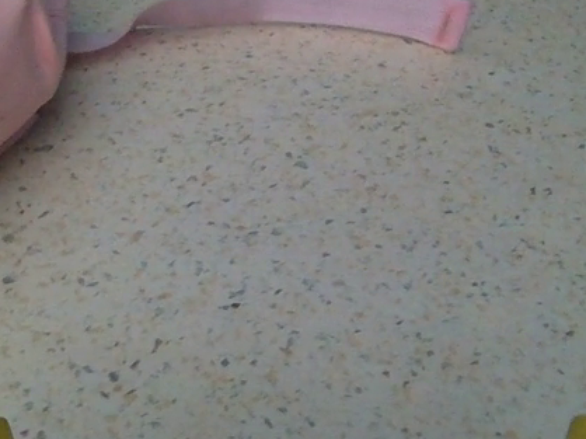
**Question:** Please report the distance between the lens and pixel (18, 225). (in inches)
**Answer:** approx. 7.5 in

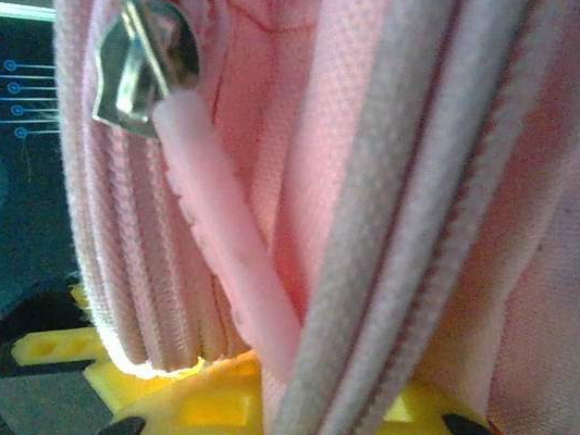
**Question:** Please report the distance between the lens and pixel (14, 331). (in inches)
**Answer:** approx. 6.5 in

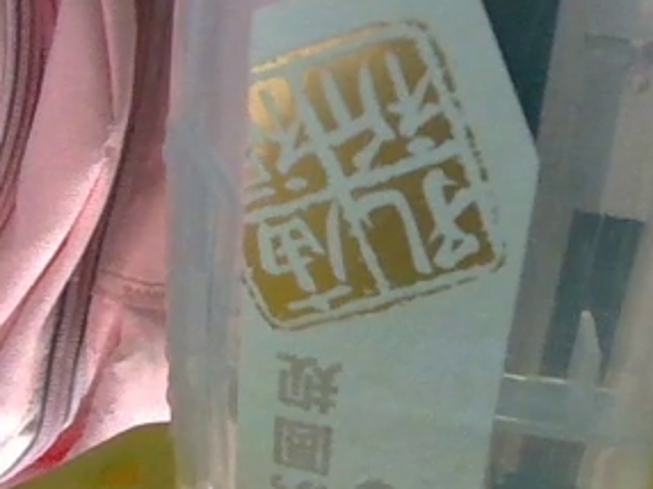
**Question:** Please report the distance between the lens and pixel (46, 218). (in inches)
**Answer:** approx. 8.7 in

